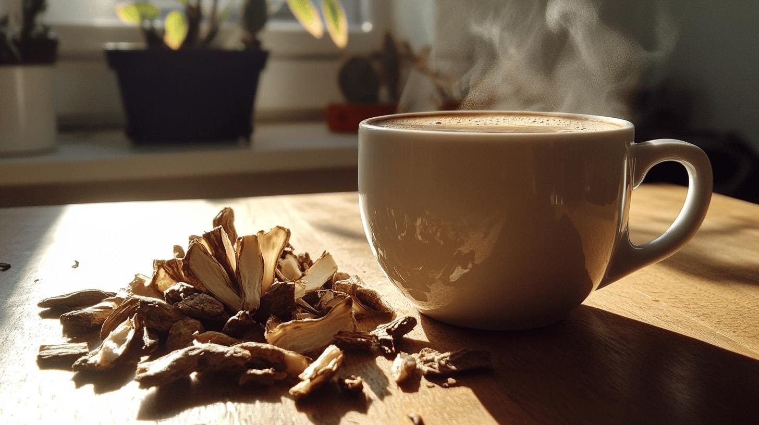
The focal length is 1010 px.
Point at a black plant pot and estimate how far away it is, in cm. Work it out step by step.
Position in the image: (187, 92)
Edge pixels: (122, 92), (254, 92)
Span in the image = 254 - 122 = 132 px
True span ≈ 11.0 cm
Distance from the camera = focal length * true span / span in the image = 1010 * 11.0 / 132 = 84.2 cm
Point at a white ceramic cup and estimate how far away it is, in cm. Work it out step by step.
Position in the image: (513, 214)
Edge pixels: (364, 223), (707, 205)
Span in the image = sqrt((707 - 364)^2 + (223 - 205)^2) = 343 px
True span ≈ 11.5 cm
Distance from the camera = focal length * true span / span in the image = 1010 * 11.5 / 343 = 33.9 cm
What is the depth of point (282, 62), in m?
1.03
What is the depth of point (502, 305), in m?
0.34
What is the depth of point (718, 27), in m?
0.74
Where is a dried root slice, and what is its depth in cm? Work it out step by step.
Position in the image: (191, 363)
Edge pixels: (134, 376), (248, 353)
Span in the image = sqrt((248 - 134)^2 + (376 - 353)^2) = 116 px
True span ≈ 3.6 cm
Distance from the camera = focal length * true span / span in the image = 1010 * 3.6 / 116 = 31.3 cm
